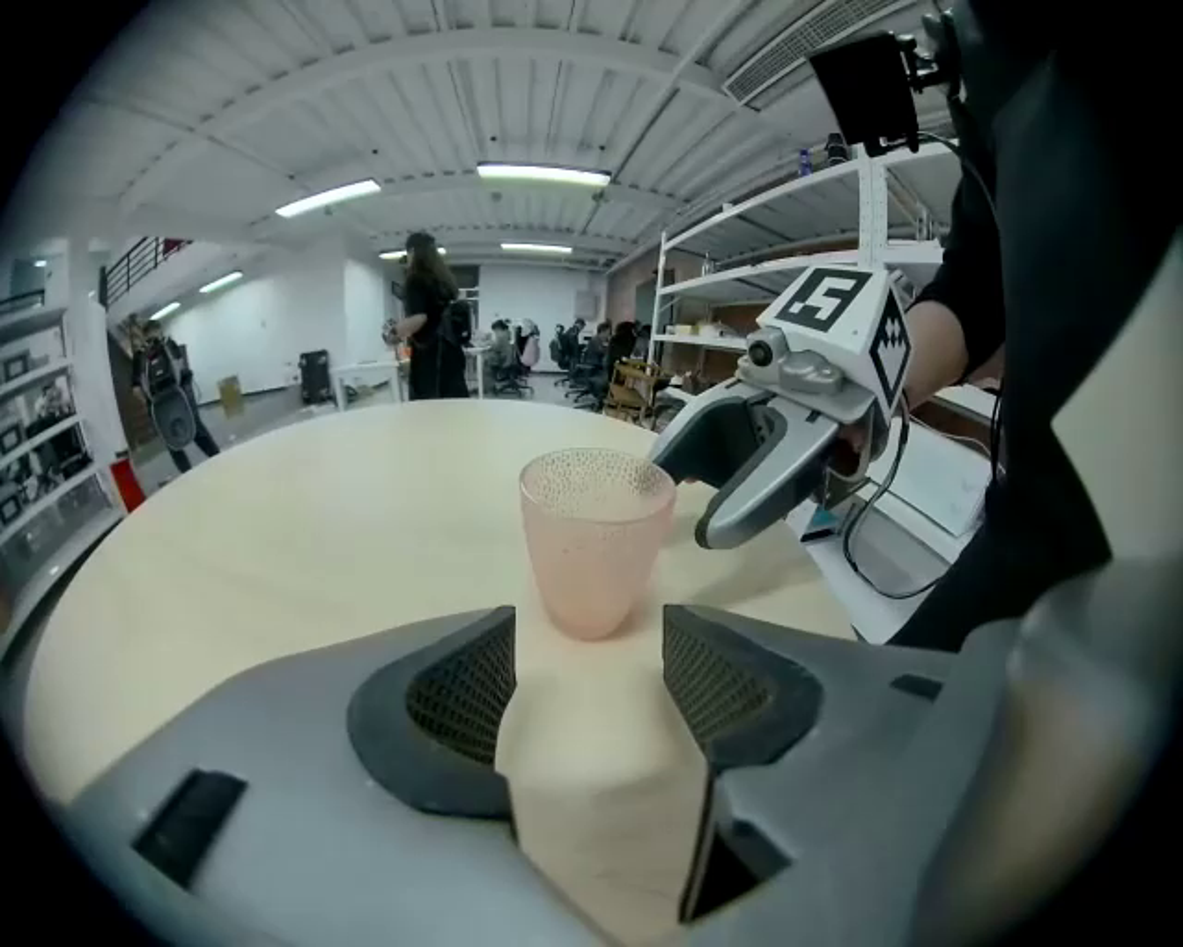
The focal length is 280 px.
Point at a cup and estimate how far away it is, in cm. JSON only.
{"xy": [594, 542], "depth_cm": 11.8}
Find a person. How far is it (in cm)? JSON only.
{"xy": [427, 313], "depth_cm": 139.8}
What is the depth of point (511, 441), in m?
0.474
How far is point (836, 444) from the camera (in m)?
0.141
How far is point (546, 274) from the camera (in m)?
5.315
